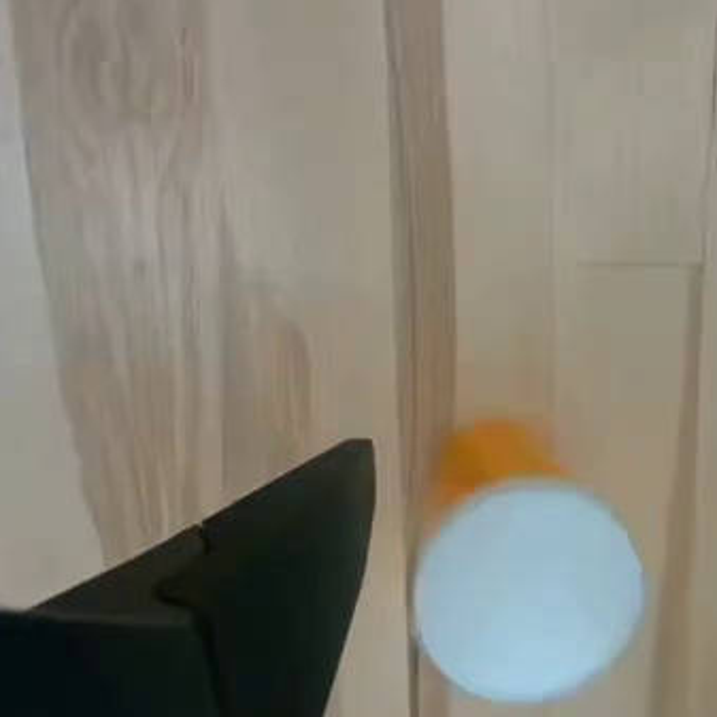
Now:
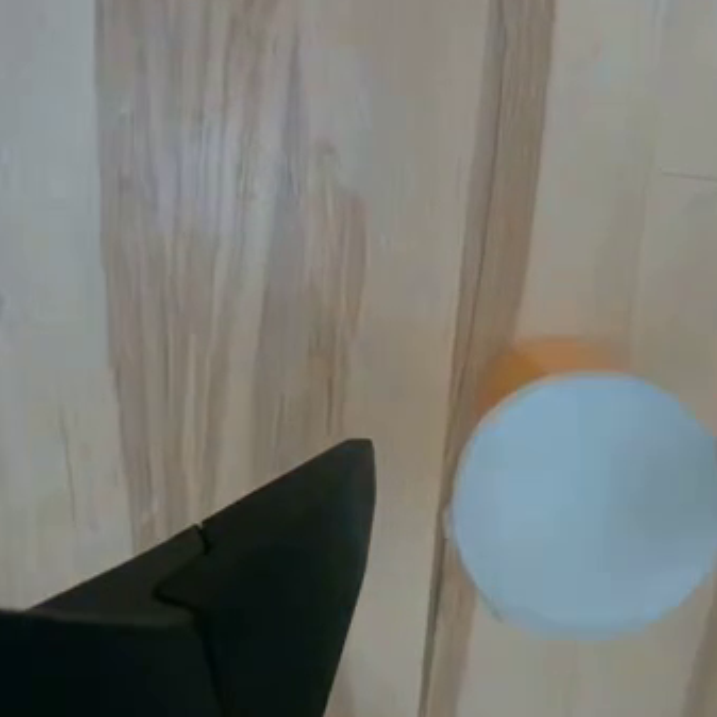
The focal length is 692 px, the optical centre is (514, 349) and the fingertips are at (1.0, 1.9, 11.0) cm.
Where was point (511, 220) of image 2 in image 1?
[436, 324]
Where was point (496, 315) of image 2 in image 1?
[435, 413]
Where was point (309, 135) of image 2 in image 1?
[244, 273]
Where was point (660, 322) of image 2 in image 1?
[579, 396]
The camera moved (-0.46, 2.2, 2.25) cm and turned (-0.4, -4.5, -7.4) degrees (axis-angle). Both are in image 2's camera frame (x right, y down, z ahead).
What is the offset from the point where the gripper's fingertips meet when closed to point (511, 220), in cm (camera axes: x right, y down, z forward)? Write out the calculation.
Same point in image 1: (436, 324)
Lens distortion: small
Corrected for the turn = (436, 324) rotated by (0.4, 4.5, 7.4) degrees = (495, 313)
Disparity in y = 313 − 220 = 93 px
Pixels from centre = 313 − 349 = -36 px
Depth = (focal length × move down − pixels from centre × move ahead) ÷ disparity = (692 × 2.2 − (-36) × 2.25) ÷ 93 = (1522.4 − (-81)) ÷ 93 = 1603.4 ÷ 93 = 17.2 cm
Right of the camera = (x − centre x) × depth ÷ focal length = (511 − 514) × 17.2 ÷ 692 = -0.1 cm
Down from the camera = (y − centre y) × depth ÷ focal length = (220 − 349) × 17.2 ÷ 692 = -3.2 cm
From the fingertips = (right, down, depth) − fingertips = (-0.1, -3.2, 17.2) − (1.0, 1.9, 11.0) = (-1.1, -5.1, 6.2) cm
Between the fingers? no
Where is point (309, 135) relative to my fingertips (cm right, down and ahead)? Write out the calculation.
Same point in image 1: (244, 273)
Lens distortion: small
Corrected for the turn = (244, 273) rotated by (0.4, 4.5, 7.4) degrees = (316, 240)
Disparity in y = 240 − 135 = 105 px
Pixels from centre = 240 − 349 = -109 px
Depth = (focal length × move down − pixels from centre × move ahead) ÷ disparity = (692 × 2.2 − (-109) × 2.25) ÷ 105 = (1522.4 − (-245.25)) ÷ 105 = 1767.65 ÷ 105 = 16.8 cm
Right of the camera = (x − centre x) × depth ÷ focal length = (309 − 514) × 16.8 ÷ 692 = -5.0 cm
Down from the camera = (y − centre y) × depth ÷ focal length = (135 − 349) × 16.8 ÷ 692 = -5.2 cm
From the fingertips = (right, down, depth) − fingertips = (-5.0, -5.2, 16.8) − (1.0, 1.9, 11.0) = (-6.0, -7.1, 5.8) cm
Between the fingers? no
